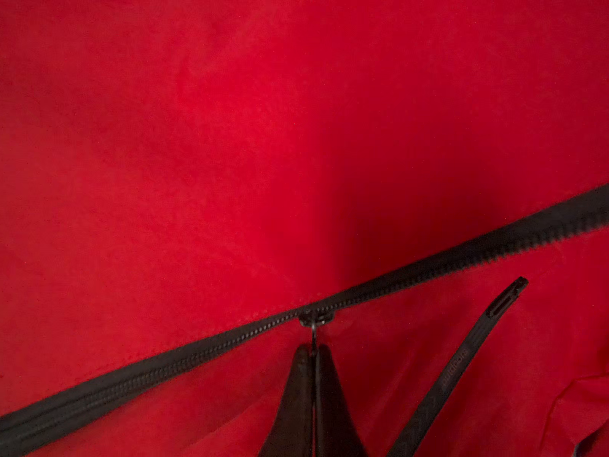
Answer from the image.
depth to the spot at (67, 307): 8 cm
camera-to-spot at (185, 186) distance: 8 cm
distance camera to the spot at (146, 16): 8 cm
